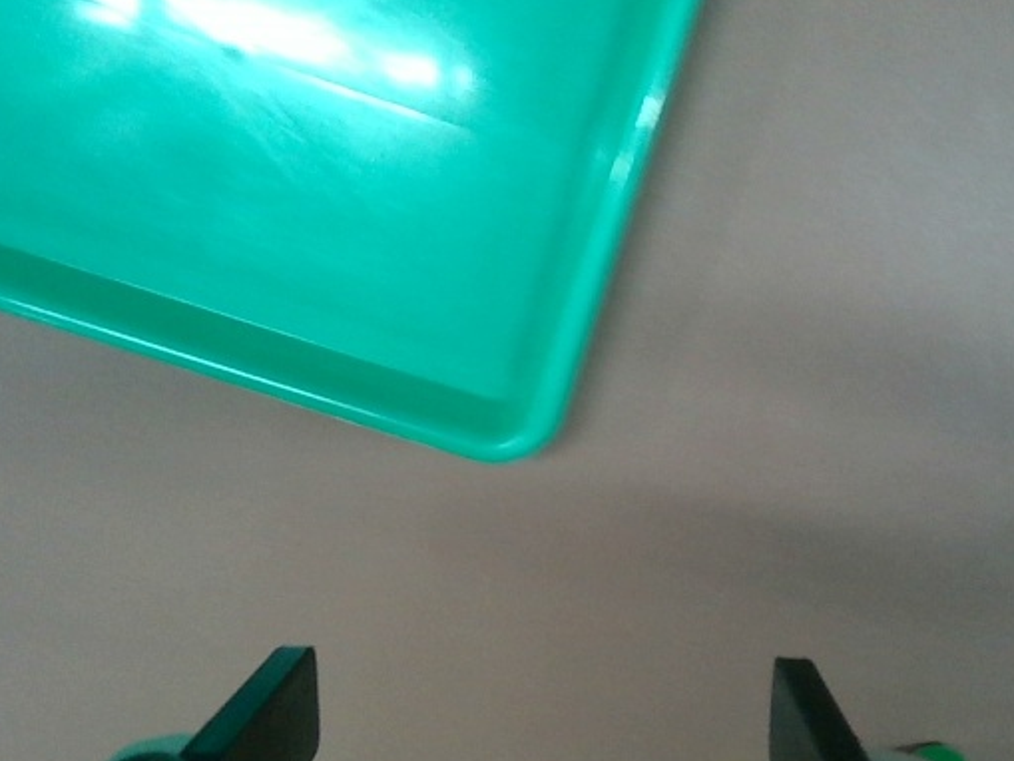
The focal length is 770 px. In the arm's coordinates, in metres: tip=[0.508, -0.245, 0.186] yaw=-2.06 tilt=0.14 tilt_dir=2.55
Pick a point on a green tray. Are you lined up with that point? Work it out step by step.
Green tray: at (319, 166)
Where the gripper would land: (576, 453)
Gap right in the picture: about -0.102 m
Gap up in the picture: about 0.126 m
Picture right, in the arm's axes = (cos(yaw), sin(yaw)) = (cos(-2.06), sin(-2.06)) = (-0.470, -0.883)
Picture up, in the arm's axes = (-sin(yaw), cos(yaw)) = (0.883, -0.470)
Move = gap right * picture right + gap up * picture up = -0.102 * (-0.470, -0.883) + 0.126 * (0.883, -0.470) = (0.159, 0.031) m
Goal = tip + move = (0.508, -0.245) + (0.159, 0.031) = (0.667, -0.214) m
Length of the move = sqrt(0.159^2 + 0.031^2) = 0.162 m
Lined up (within 0.02 m)? 0.162 >= 0.02, so no
